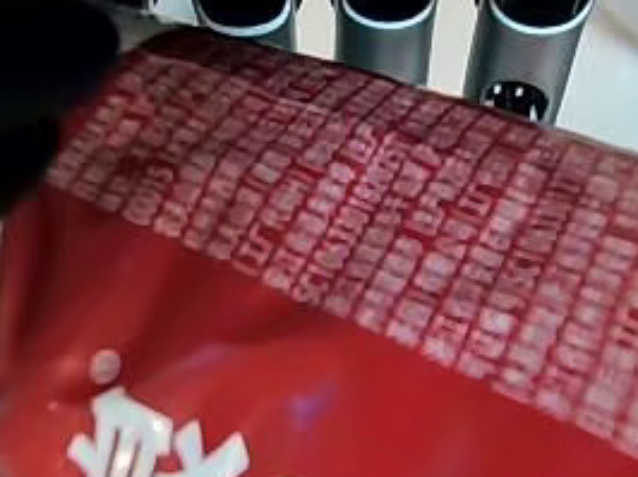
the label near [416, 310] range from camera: 7.4 centimeters
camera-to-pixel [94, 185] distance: 8.4 centimeters
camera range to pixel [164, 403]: 7.4 centimeters
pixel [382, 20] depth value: 12.2 centimeters
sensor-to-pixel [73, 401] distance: 7.7 centimeters
